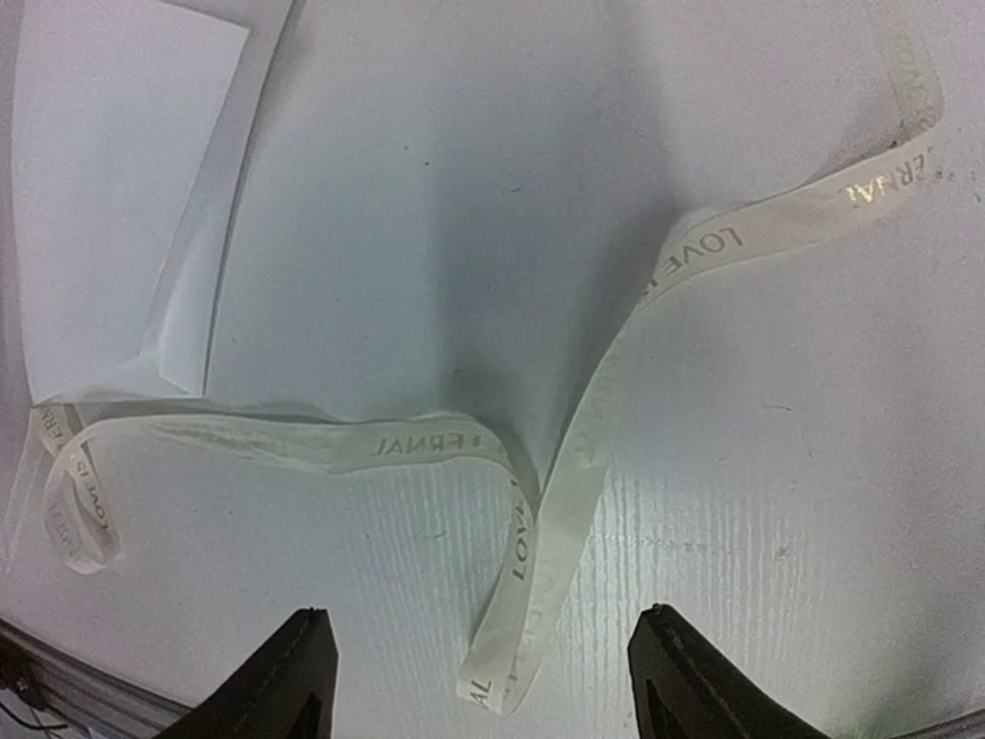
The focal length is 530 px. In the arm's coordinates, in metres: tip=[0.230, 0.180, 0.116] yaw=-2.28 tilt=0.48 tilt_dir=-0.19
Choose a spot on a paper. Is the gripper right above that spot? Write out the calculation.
Paper: at (125, 80)
Where the gripper would land: (562, 479)
Error right in the picture ≈ -0.189 m
Error up in the picture ≈ 0.185 m
Picture right, in the arm's axes = (cos(yaw), sin(yaw)) = (cos(-2.28), sin(-2.28)) = (-0.651, -0.759)
Picture up, in the arm's axes = (-sin(yaw), cos(yaw)) = (0.759, -0.651)
Move = error right * picture right + error up * picture up = -0.189 * (-0.651, -0.759) + 0.185 * (0.759, -0.651) = (0.263, 0.023) m
Target = tip + move = (0.230, 0.180) + (0.263, 0.023) = (0.493, 0.203) m
Length of the move = sqrt(0.263^2 + 0.023^2) = 0.264 m
Lined up (within 0.02 m)? 0.264 >= 0.02, so no
